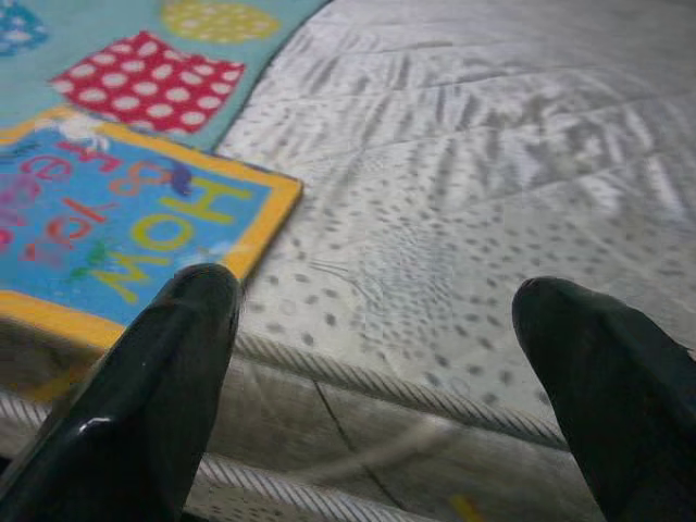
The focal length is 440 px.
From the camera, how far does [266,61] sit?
46.0 cm

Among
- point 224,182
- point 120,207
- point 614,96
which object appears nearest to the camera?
point 120,207

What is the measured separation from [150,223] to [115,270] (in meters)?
0.040

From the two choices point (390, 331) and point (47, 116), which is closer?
point (390, 331)

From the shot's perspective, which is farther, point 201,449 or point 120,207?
point 120,207

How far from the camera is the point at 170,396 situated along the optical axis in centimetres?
6.4

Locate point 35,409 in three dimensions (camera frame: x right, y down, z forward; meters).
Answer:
(-0.174, 0.084, 0.244)

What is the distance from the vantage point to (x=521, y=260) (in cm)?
29.8

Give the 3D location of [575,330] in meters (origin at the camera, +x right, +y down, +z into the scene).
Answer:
(0.041, 0.013, 0.080)

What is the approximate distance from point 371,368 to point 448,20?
0.652 metres

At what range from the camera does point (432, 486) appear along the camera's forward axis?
0.710 feet

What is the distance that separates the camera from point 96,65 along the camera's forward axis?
392 mm

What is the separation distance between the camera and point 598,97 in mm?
550

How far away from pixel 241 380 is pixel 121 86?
296 millimetres

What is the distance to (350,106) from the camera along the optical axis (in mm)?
425

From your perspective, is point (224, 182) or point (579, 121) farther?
point (579, 121)

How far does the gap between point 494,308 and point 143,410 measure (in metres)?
0.234

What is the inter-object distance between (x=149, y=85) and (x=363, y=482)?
0.359 metres

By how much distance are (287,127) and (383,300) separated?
0.654 ft

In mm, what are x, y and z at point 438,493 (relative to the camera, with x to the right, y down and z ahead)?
(44, 116, 217)

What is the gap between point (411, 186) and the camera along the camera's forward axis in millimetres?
342

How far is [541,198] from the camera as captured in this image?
35.9cm

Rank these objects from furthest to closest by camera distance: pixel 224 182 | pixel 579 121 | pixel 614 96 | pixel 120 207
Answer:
pixel 614 96 > pixel 579 121 > pixel 224 182 > pixel 120 207
